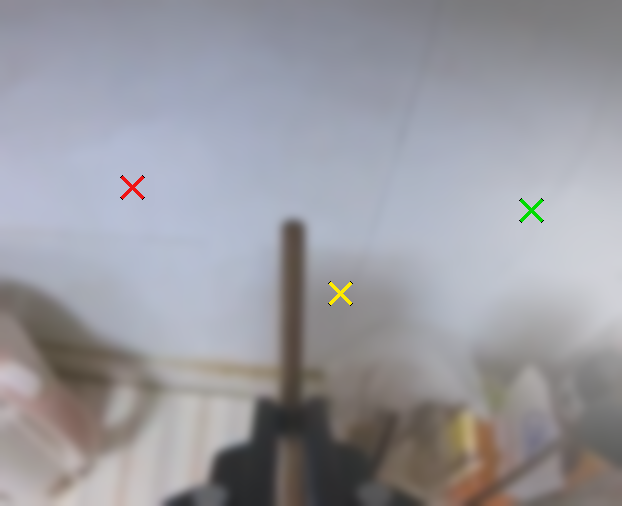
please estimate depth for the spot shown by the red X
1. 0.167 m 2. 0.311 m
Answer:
2
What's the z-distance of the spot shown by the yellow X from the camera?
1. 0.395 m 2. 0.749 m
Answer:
1
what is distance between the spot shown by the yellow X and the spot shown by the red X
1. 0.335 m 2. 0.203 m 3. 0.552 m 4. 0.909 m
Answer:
2
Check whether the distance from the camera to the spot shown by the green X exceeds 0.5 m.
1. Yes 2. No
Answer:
2
